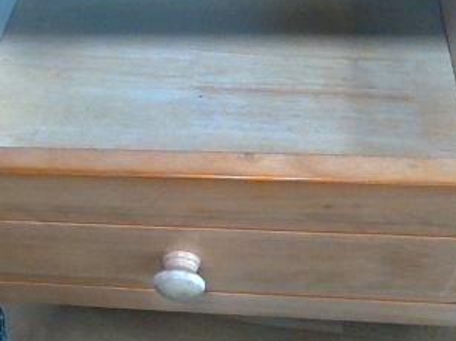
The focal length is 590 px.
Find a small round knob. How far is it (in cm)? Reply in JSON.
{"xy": [178, 275], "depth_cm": 27.8}
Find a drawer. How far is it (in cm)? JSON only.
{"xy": [205, 169], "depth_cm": 23.5}
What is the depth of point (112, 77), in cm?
42.2
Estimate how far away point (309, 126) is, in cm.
38.4
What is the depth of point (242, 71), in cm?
41.5
